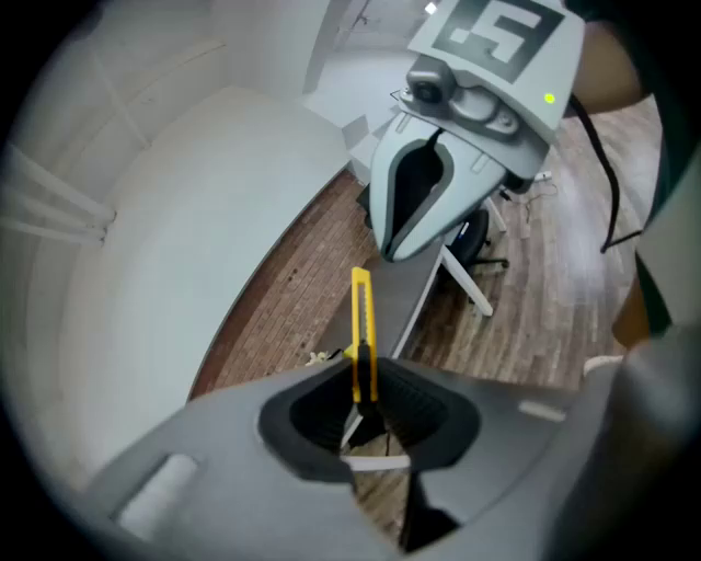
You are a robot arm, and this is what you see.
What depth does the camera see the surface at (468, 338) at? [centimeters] 103.7 cm
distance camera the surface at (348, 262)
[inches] 56.1 in
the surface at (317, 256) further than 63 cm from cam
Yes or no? yes
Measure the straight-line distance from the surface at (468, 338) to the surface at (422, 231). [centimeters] 130.2 cm
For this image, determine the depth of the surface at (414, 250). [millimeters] 117 mm
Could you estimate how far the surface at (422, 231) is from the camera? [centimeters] 10.9 cm
